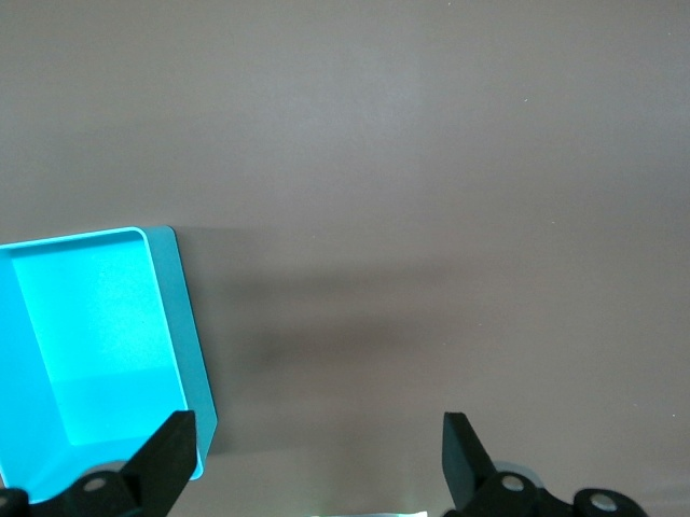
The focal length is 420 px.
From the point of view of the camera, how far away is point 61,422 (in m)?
0.598

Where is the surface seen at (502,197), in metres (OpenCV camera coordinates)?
(0.207, -0.088, 0.557)

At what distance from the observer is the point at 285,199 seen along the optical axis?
549 millimetres

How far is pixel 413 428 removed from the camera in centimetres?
62.5

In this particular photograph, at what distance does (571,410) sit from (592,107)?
43.7cm

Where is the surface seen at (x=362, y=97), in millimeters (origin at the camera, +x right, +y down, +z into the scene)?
(18, -209, 526)

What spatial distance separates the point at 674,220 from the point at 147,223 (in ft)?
2.349

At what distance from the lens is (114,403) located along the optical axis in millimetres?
597

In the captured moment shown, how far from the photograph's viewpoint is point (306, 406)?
61.2 cm

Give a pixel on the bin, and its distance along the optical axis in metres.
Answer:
(191, 357), 0.540 metres

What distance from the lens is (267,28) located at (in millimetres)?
506

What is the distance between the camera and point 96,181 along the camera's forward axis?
21.15 inches

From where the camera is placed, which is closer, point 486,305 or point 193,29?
point 193,29

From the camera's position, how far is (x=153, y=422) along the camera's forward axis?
60.5 centimetres

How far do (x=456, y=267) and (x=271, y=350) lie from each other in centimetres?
28.4

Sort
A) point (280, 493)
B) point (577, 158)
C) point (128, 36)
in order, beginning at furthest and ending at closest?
point (280, 493) → point (577, 158) → point (128, 36)

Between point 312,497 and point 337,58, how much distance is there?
63.3 centimetres

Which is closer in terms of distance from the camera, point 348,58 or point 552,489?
point 348,58
